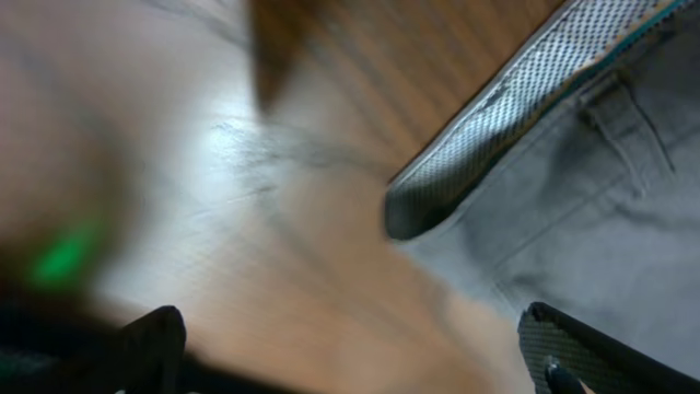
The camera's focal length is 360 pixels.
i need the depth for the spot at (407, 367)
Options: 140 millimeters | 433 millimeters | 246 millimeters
246 millimeters
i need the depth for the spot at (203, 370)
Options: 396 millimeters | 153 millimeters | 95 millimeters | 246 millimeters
246 millimeters
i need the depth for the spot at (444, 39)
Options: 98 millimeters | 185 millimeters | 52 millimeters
98 millimeters
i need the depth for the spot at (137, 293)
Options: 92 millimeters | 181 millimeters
181 millimeters
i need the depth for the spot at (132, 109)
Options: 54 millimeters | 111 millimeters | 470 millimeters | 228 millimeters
111 millimeters
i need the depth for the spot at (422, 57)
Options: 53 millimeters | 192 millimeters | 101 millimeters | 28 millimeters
101 millimeters
